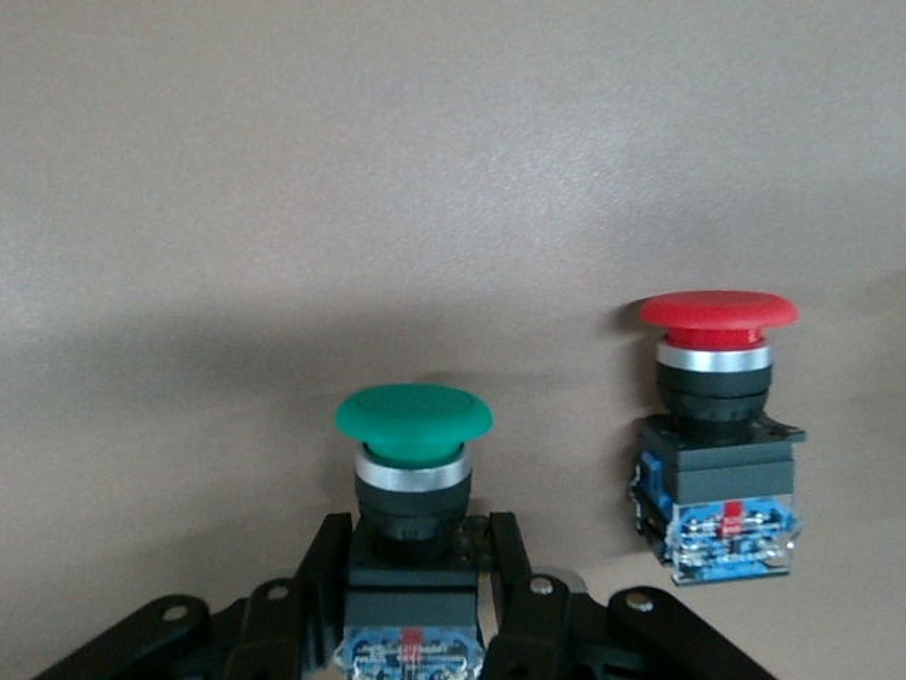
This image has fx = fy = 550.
Query: Along the viewing direction, how far away is the red-capped button at (702, 319)? Tell me briefly.
Result: Approximately 13.4cm.
Query: How long is the green-capped button at (414, 424) from one end to the other? Tell me briefly.
Result: I'd guess 3.7cm.
